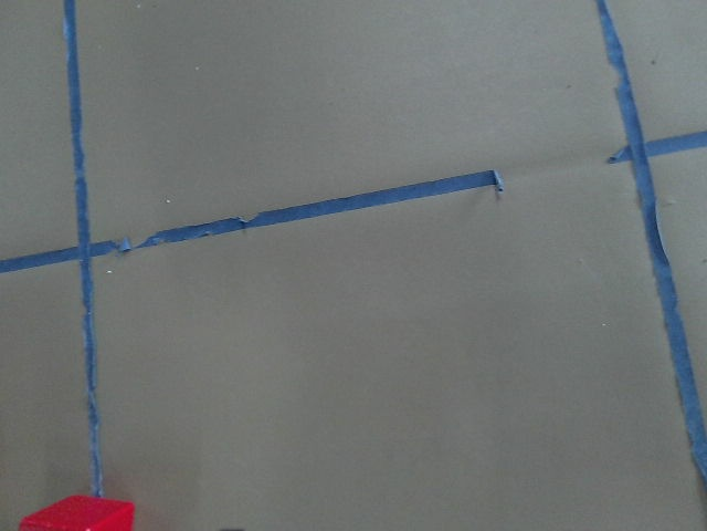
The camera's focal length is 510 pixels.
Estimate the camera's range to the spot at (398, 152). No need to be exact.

Seen from the camera, the spot at (398, 152) lies at a depth of 358 mm.

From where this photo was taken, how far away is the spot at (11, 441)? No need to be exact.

The camera is separated from the spot at (11, 441) by 376 mm.

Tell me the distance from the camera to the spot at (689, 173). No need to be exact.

The photo places the spot at (689, 173) at a depth of 326 mm.

